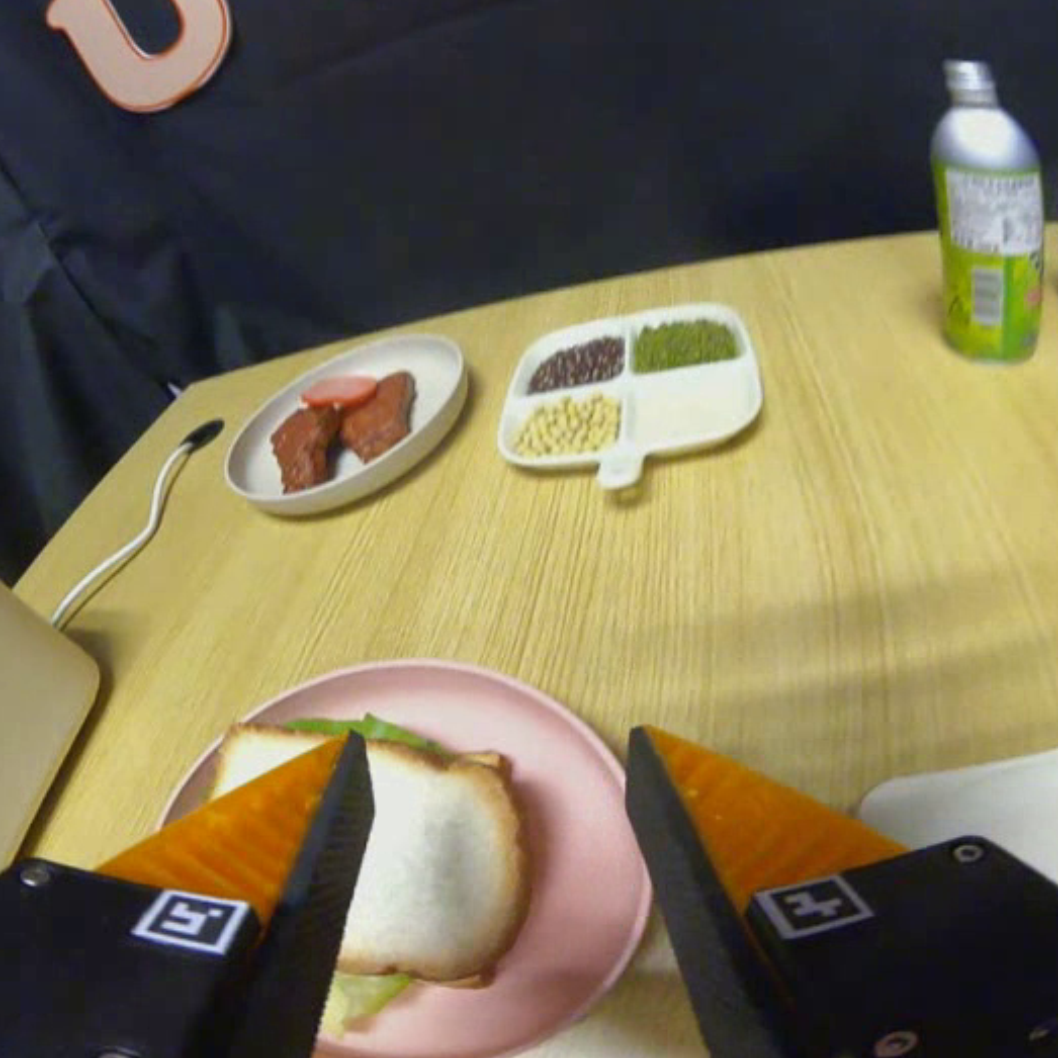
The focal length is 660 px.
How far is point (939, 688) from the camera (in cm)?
18.9
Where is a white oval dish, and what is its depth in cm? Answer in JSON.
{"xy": [348, 421], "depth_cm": 49.1}
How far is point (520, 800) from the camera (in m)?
0.207
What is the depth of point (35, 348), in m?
0.859
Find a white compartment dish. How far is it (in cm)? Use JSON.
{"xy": [632, 385], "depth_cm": 39.5}
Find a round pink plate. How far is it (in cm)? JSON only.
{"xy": [575, 852], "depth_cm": 18.2}
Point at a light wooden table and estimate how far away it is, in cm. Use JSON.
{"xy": [1000, 569], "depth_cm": 21.1}
